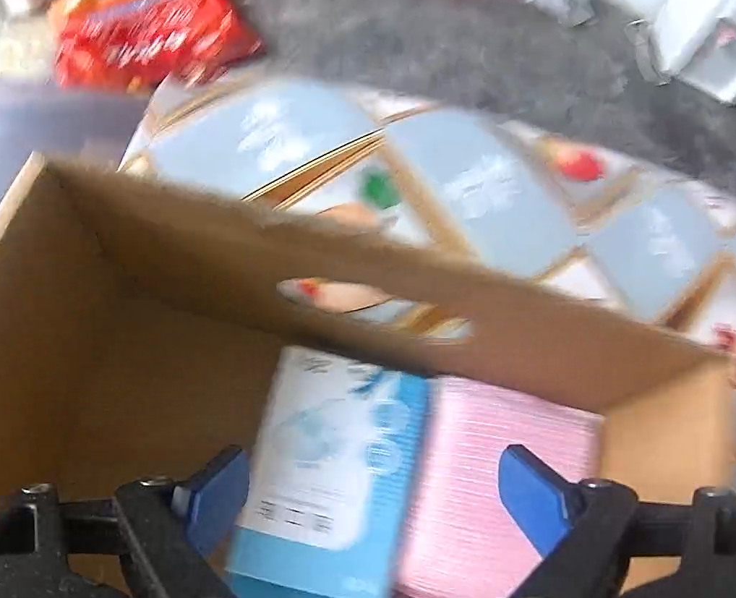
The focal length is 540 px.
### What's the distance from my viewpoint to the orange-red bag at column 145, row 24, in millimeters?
I'd say 975 mm.

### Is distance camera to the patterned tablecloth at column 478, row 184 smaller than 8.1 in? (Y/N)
N

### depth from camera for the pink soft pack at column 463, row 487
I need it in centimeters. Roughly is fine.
Depth: 24 cm.

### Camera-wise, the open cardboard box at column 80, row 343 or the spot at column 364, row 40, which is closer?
The open cardboard box at column 80, row 343 is closer.

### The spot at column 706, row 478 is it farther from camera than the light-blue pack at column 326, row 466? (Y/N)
N

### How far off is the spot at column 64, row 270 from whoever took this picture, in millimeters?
I'd estimate 193 mm.

